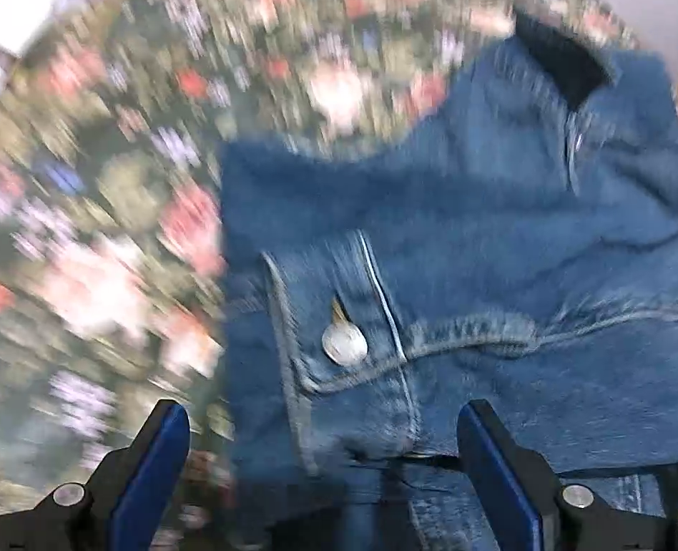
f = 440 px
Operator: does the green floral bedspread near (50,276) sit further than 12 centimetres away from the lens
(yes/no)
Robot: yes
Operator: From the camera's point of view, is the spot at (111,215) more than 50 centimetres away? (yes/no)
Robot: no
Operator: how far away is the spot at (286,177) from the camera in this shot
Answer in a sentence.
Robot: The distance between the lens and the spot at (286,177) is 20 centimetres.
